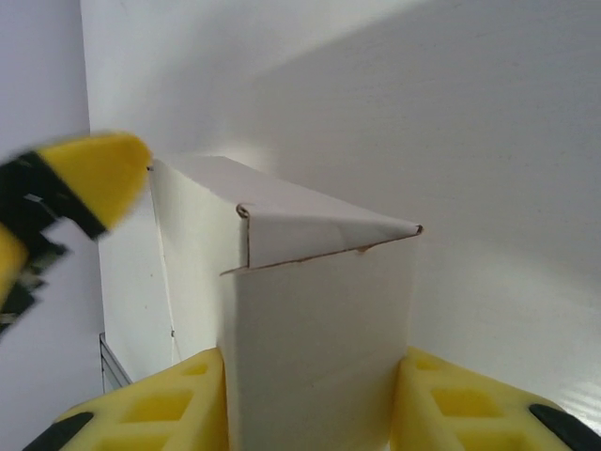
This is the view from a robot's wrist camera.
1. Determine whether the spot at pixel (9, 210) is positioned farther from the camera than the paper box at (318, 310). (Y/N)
Y
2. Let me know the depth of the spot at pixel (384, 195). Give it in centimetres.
15.6 centimetres
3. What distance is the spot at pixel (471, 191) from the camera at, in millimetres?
127 millimetres
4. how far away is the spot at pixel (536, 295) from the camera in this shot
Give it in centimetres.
11.4 centimetres
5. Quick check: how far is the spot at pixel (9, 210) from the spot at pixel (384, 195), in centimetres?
17.4 centimetres
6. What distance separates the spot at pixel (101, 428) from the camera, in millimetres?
60 millimetres
